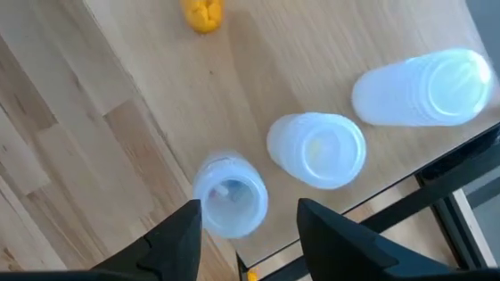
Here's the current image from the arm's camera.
- Relative to the hand, does the white-capped bottle at pixel (430, 90) fall on the left or right? Answer in a sentence.
- That's right.
- What's the approach distance from the fingertips to the white-capped bottle at pixel (430, 90)? Answer in a sentence.
- That'd be 26 mm.
- Vertical misalignment, gripper frame, to the white-capped bottle at pixel (430, 90): how much and which way? Answer in a sentence.
- Offset is 41 mm up.
